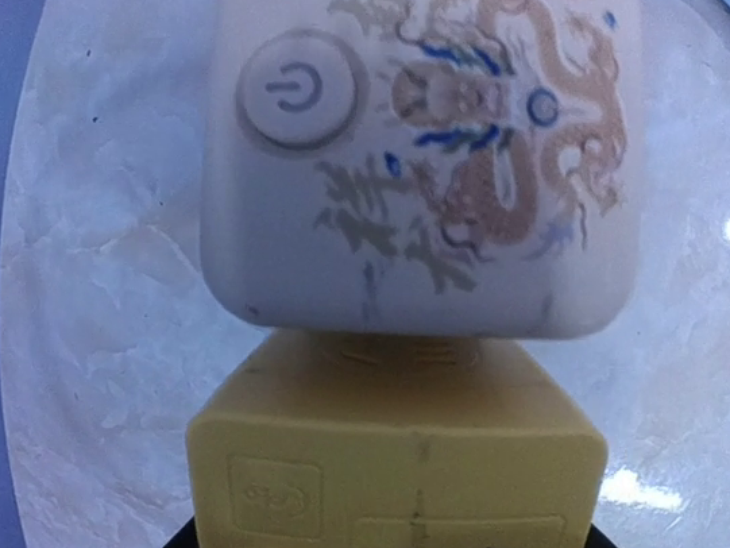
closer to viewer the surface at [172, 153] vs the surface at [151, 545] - the surface at [172, 153]
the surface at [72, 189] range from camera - 161 mm
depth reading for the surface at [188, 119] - 149 mm
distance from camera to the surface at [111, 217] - 161 mm
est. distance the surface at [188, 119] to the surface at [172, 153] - 13 mm
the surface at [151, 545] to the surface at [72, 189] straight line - 174 mm
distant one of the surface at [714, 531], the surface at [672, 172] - the surface at [714, 531]
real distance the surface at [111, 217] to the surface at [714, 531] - 293 mm
